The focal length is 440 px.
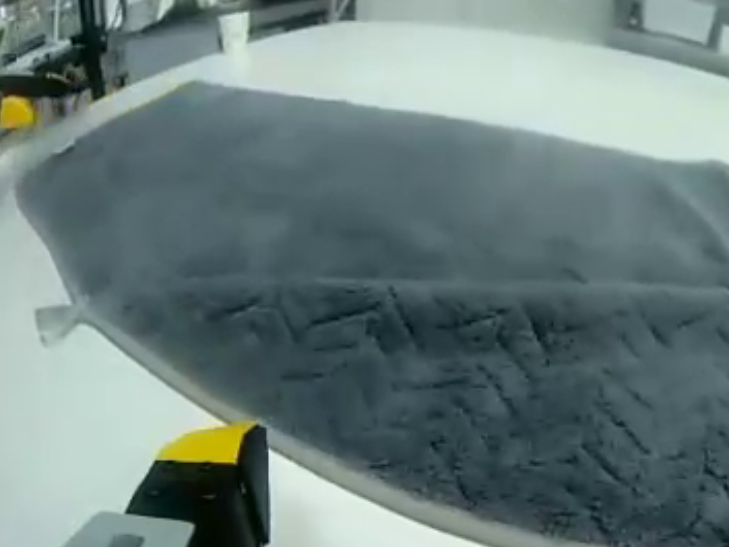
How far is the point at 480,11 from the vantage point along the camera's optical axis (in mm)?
2326

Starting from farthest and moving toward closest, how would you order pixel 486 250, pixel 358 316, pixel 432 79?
pixel 432 79
pixel 486 250
pixel 358 316

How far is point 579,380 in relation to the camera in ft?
0.490

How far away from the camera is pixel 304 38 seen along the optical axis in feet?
3.064

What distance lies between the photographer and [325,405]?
16.0cm

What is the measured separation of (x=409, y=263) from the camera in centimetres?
21.6

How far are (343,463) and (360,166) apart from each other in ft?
0.698

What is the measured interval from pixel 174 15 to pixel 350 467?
3.159 m

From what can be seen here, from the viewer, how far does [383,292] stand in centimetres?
19.4

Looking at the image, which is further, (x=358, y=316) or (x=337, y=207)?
(x=337, y=207)

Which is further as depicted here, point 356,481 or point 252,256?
point 252,256

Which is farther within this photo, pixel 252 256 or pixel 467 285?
pixel 252 256

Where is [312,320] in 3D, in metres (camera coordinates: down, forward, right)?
(0.021, 0.190, -0.023)

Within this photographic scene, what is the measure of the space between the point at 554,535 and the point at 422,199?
19.8cm

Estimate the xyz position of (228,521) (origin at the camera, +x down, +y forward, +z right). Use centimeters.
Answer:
(5.3, 8.2, -3.4)

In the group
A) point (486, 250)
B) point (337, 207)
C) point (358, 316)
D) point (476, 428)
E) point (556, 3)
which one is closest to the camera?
point (476, 428)

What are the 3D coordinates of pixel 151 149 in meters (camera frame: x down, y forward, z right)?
(-0.110, 0.381, -0.216)

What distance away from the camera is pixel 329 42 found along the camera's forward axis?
33.04 inches

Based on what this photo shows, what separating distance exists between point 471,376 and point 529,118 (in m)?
0.323

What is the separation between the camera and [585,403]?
0.464 feet

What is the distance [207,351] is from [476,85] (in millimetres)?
456

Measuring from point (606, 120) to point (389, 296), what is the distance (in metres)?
0.349

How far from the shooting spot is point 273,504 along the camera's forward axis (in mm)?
135
